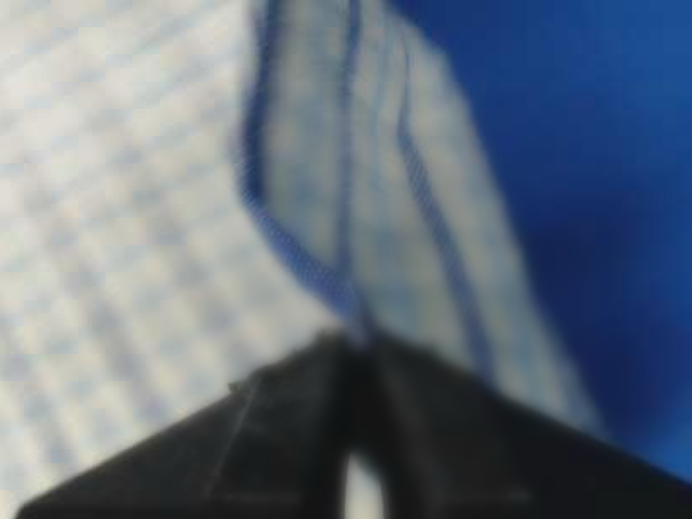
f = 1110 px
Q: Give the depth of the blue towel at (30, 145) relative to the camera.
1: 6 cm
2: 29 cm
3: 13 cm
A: 2: 29 cm
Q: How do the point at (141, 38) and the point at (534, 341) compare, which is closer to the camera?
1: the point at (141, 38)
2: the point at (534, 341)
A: 2: the point at (534, 341)
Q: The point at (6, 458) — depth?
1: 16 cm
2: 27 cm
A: 2: 27 cm
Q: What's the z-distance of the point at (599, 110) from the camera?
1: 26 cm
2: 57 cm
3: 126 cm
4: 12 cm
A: 1: 26 cm
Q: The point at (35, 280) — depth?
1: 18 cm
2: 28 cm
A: 2: 28 cm
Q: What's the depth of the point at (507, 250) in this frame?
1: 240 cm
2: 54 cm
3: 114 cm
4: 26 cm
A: 4: 26 cm
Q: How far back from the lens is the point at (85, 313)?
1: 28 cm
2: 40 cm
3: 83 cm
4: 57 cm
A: 1: 28 cm
